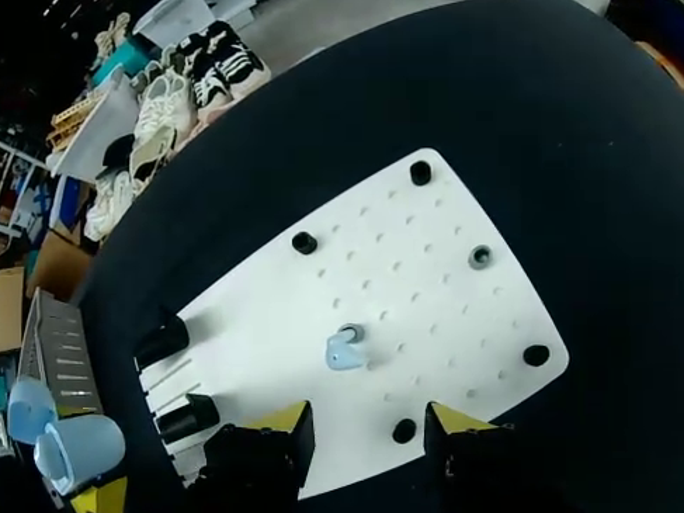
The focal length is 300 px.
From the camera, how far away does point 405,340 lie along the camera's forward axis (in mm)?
150

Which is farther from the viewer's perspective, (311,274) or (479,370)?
(311,274)

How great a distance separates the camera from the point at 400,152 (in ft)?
0.623

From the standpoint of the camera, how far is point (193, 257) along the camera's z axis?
22.4cm

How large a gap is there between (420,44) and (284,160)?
0.553 feet

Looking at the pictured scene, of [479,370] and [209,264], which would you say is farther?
[209,264]

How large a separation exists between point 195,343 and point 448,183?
204 mm

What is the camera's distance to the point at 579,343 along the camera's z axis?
0.408ft

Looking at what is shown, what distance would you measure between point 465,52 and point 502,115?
84 mm

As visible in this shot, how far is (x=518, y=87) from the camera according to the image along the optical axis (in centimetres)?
17.8

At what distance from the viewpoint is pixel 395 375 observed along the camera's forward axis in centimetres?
14.7

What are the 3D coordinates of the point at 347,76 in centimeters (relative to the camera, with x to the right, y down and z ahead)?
(0.1, -16.0, 22.8)

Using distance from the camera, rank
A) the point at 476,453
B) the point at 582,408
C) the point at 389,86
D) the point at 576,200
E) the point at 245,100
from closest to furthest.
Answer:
the point at 476,453
the point at 582,408
the point at 576,200
the point at 389,86
the point at 245,100

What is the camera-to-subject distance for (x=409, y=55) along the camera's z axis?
0.216 meters

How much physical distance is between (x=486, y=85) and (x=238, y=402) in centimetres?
29.6

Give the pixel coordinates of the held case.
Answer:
(62, 443)

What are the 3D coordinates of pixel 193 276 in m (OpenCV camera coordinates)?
(-0.121, 0.013, 0.220)

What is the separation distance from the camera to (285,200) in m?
0.207
